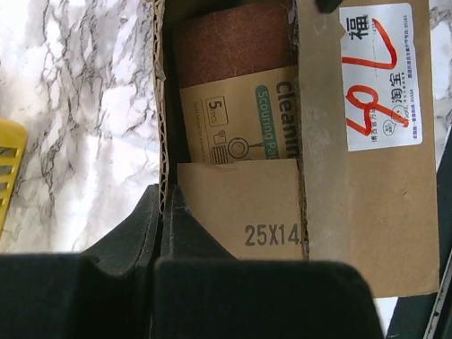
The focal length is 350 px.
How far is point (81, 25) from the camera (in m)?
0.302
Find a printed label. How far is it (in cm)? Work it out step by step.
Location: (378, 50)
Edge pixels: (374, 5), (385, 147)
Size in the image = √((385 - 374)² + (147 - 5)²) = 142 px
True size ≈ 7.5 cm
Depth = focal length × true size / size in the image = 350 × 7.5 / 142 = 18.5 cm
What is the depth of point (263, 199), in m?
0.181
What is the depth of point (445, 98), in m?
0.269
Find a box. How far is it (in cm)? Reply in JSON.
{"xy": [352, 203], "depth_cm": 18.2}
